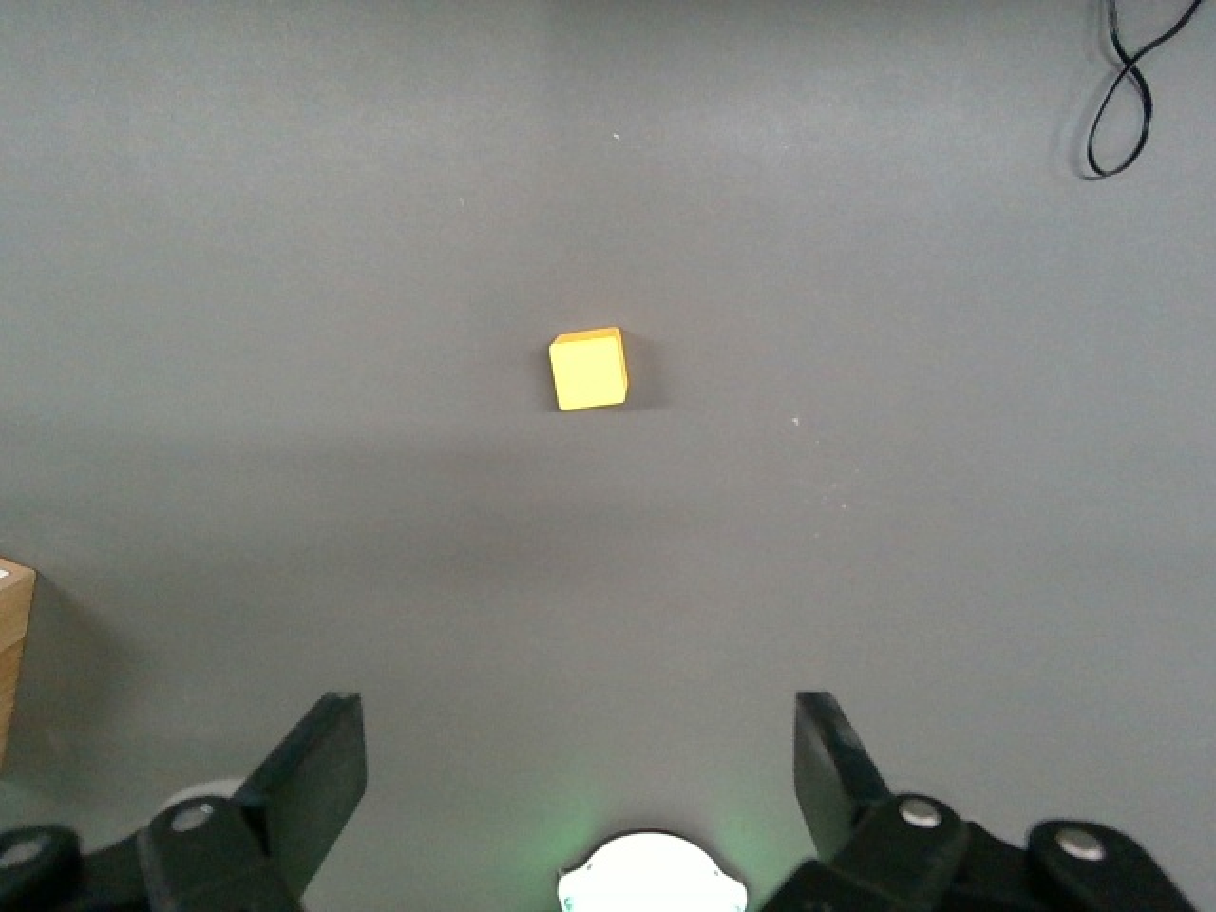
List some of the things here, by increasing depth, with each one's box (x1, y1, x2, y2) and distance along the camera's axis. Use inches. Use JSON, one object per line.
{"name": "black cable", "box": [1085, 0, 1203, 180], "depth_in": 19.9}
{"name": "yellow cube", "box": [549, 327, 629, 410], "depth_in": 21.2}
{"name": "wooden block", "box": [0, 559, 36, 770], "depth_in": 26.2}

